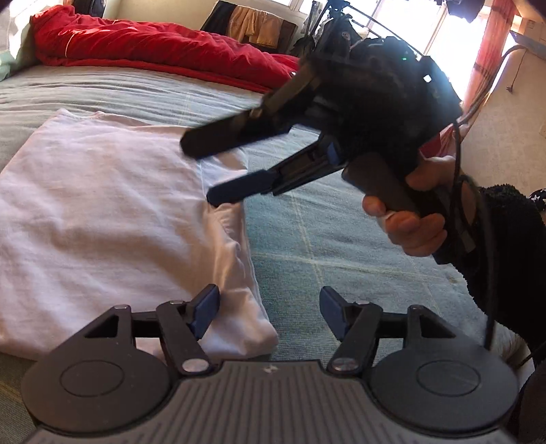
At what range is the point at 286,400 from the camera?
47 millimetres

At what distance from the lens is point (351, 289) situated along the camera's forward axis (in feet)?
0.706

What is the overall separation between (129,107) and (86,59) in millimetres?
484

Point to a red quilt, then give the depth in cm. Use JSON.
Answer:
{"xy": [146, 51], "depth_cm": 54.8}

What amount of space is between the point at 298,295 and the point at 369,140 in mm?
122

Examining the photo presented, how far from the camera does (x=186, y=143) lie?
136mm

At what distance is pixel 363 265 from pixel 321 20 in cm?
200.5

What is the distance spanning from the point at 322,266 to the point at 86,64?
85.2 cm

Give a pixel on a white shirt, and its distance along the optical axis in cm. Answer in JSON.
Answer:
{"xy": [112, 219], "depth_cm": 17.1}

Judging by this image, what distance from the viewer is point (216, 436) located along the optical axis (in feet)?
0.121

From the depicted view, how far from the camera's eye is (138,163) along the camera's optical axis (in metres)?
0.226

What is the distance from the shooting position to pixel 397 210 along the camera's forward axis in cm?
15.4

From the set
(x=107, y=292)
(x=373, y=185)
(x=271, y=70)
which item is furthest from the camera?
(x=271, y=70)

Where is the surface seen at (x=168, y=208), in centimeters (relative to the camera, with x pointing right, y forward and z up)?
(-8.3, 19.8, 1.9)

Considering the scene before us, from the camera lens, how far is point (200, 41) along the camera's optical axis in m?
0.618

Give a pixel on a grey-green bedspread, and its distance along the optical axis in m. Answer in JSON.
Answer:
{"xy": [307, 246], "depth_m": 0.238}

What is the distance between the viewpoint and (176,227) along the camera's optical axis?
18.6 centimetres

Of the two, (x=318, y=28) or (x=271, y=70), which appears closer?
(x=271, y=70)

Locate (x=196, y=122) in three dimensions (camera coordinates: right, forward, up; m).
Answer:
(-0.117, 0.370, 0.172)

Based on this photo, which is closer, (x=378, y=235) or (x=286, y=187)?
(x=286, y=187)
